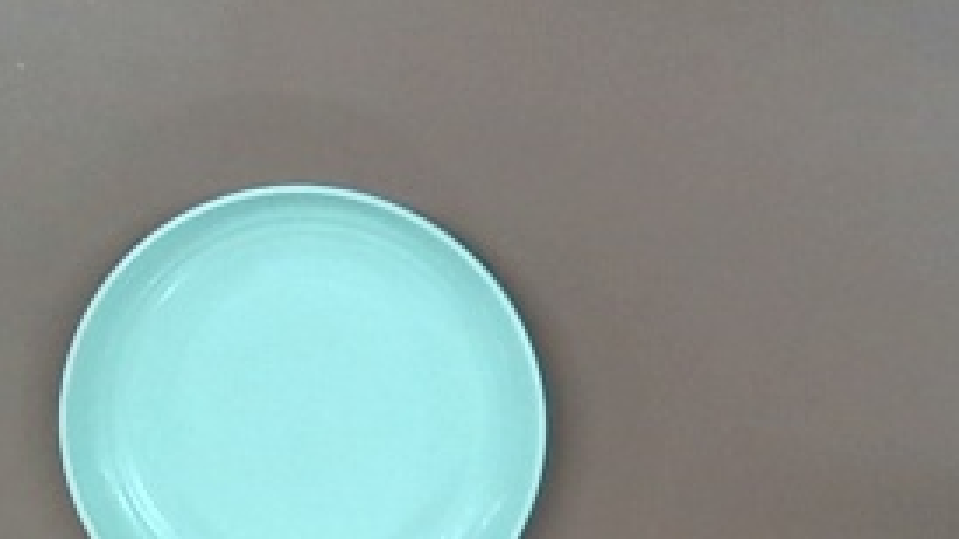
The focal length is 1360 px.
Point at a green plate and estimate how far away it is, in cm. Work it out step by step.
Pixel: (302, 425)
Edges: (61, 425), (551, 425)
Size in pixels = 551 - 61 = 490 px
Physical size ≈ 20.1 cm
Depth = focal length * physical size / size in pixels = 1360 * 20.1 / 490 = 55.8 cm
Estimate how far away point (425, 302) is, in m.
0.562
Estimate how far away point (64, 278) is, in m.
0.571
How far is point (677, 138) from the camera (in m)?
0.560
